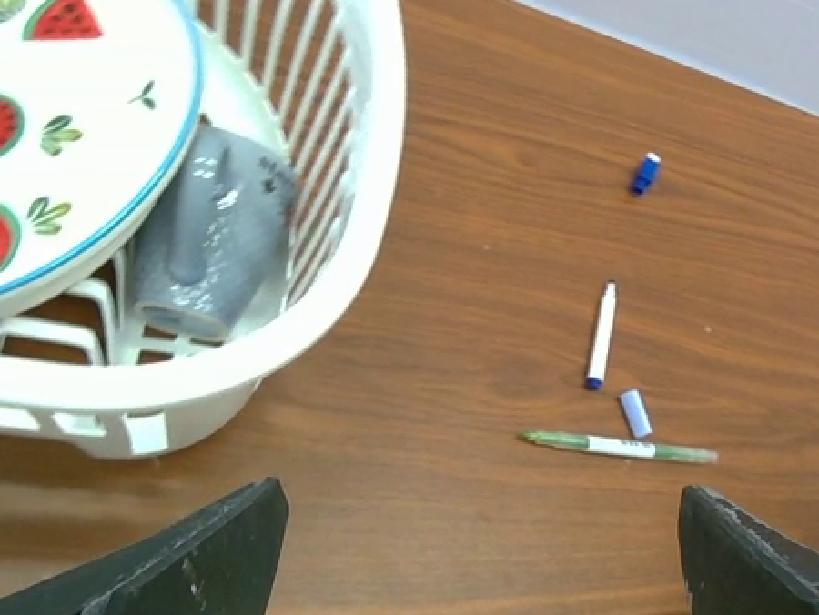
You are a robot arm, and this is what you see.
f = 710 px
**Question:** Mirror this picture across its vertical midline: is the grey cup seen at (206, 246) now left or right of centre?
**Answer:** right

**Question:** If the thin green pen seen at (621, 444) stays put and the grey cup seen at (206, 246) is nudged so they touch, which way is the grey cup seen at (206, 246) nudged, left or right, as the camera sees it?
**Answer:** right

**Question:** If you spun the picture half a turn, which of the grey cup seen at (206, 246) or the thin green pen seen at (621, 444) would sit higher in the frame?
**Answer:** the thin green pen

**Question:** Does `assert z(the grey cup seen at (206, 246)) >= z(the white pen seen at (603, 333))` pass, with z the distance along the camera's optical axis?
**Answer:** no

